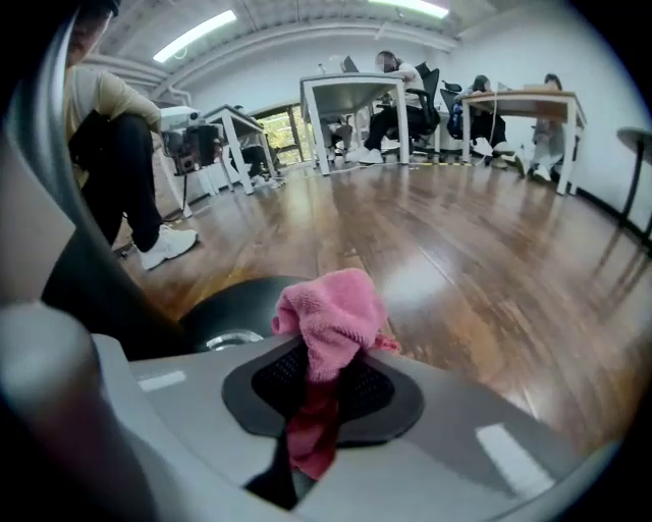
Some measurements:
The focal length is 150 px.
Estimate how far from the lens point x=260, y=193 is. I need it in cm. 102.4 cm
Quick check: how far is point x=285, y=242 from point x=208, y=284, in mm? 185 mm
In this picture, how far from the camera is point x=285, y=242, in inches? 13.2 in
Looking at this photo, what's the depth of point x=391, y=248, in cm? 24.9 cm
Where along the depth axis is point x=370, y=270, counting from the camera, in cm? 21.6 cm
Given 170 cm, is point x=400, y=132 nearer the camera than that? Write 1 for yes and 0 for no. 1
